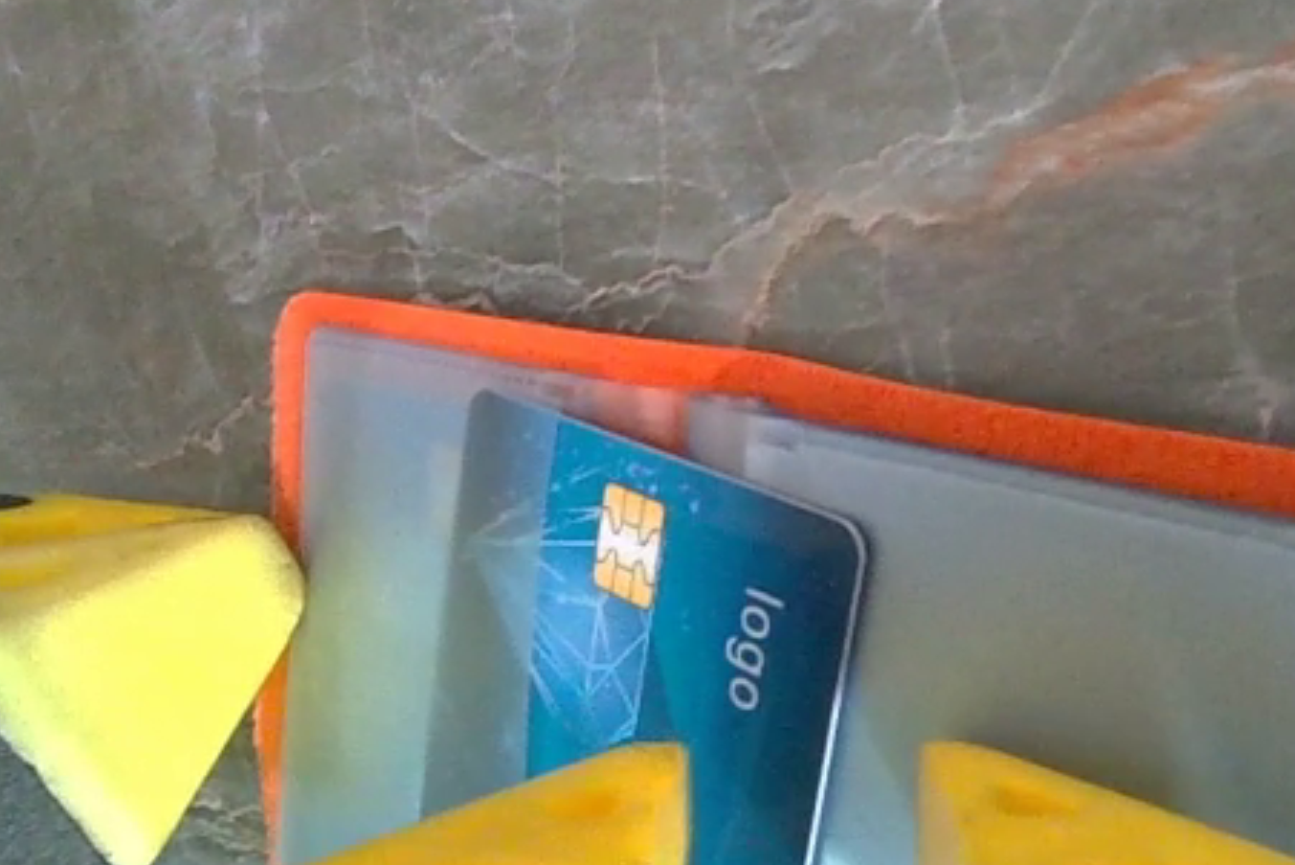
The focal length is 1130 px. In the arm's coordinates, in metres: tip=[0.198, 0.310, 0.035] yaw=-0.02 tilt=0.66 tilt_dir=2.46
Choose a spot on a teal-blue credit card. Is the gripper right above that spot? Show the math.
Teal-blue credit card: at (650, 645)
Spot straight below the gripper: (859, 761)
Offset right in the image ≈ -0.022 m
Offset up in the image ≈ 0.008 m
Image right, in the arm's axes = (cos(yaw), sin(yaw)) = (cos(-0.02), sin(-0.02)) = (1.000, -0.020)
Image up, in the arm's axes = (-sin(yaw), cos(yaw)) = (0.020, 1.000)
Move = offset right * image right + offset up * image up = -0.022 * (1.000, -0.020) + 0.008 * (0.020, 1.000) = (-0.022, 0.008) m
New position = tip + move = (0.198, 0.310) + (-0.022, 0.008) = (0.176, 0.318) m
Distance to move = sqrt((-0.022)^2 + 0.008^2) = 0.023 m
Lined up (within 0.02 m)? 0.023 >= 0.02, so no
